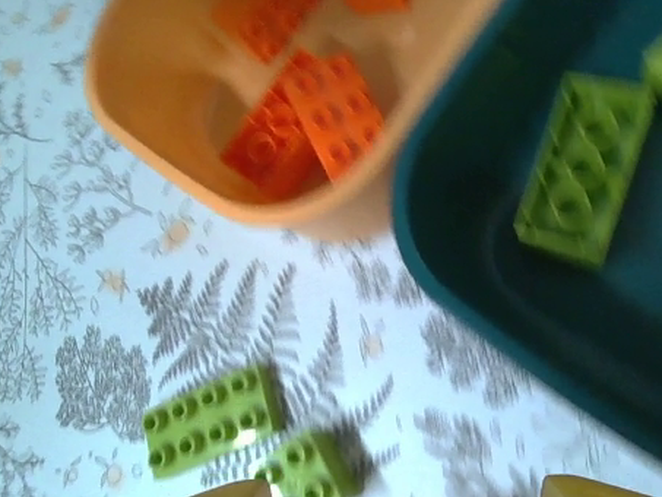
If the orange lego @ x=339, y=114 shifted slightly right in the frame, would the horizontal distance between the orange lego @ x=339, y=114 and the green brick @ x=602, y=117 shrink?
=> yes
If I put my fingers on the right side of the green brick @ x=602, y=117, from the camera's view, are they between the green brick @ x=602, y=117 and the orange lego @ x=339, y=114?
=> no
